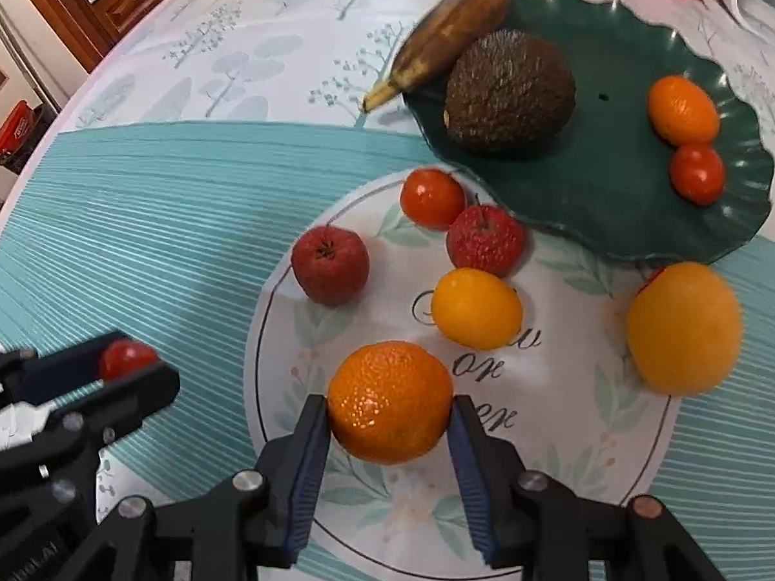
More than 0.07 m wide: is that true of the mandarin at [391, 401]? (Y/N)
N
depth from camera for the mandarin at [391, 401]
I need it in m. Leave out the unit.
0.108
